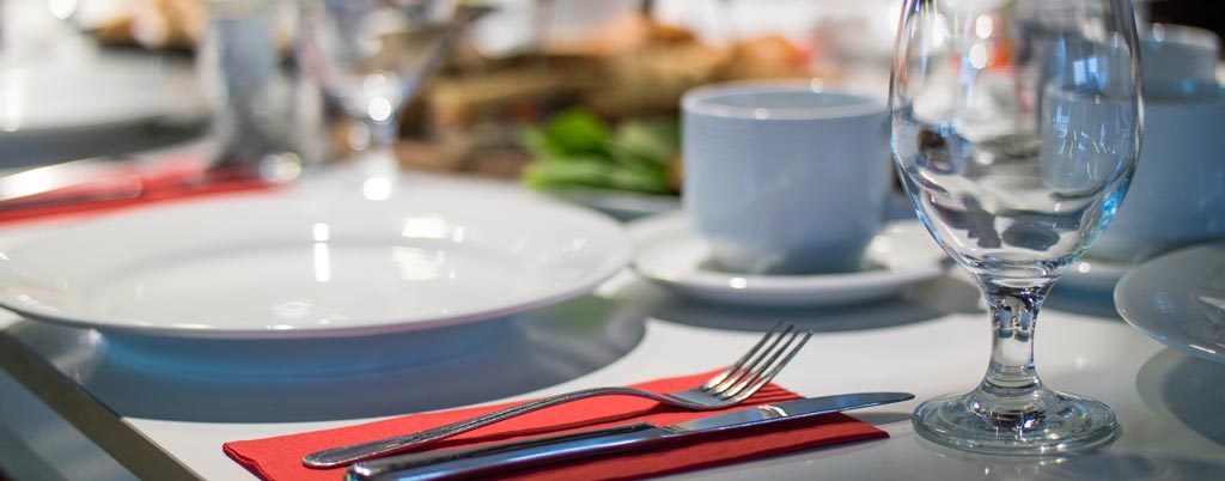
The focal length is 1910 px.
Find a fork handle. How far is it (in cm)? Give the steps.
Location: (453, 428)
Edge pixels: (303, 462), (666, 399)
Size in pixels = √((666 − 303)² + (462 − 399)²) = 368 px
Actual size ≈ 12.2 cm
Depth = focal length × actual size / size in pixels = 1910 × 12.2 / 368 = 63.3 cm
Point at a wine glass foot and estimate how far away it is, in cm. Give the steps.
Location: (1016, 422)
Edge pixels: (913, 420), (1116, 425)
Size in pixels = √((1116 − 913)² + (425 − 420)²) = 203 px
Actual size ≈ 6.9 cm
Depth = focal length × actual size / size in pixels = 1910 × 6.9 / 203 = 64.9 cm
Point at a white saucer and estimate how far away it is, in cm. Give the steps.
Location: (696, 280)
Edge pixels: (632, 263), (943, 271)
Size in pixels = √((943 − 632)² + (271 − 263)²) = 311 px
Actual size ≈ 13.6 cm
Depth = focal length × actual size / size in pixels = 1910 × 13.6 / 311 = 83.5 cm
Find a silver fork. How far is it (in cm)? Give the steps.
Location: (689, 397)
Edge pixels: (303, 461), (810, 335)
Size in pixels = √((810 − 303)² + (461 − 335)²) = 522 px
Actual size ≈ 19.1 cm
Depth = focal length × actual size / size in pixels = 1910 × 19.1 / 522 = 69.9 cm
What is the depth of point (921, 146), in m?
0.633
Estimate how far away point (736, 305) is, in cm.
83.5
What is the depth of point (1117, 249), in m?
0.826
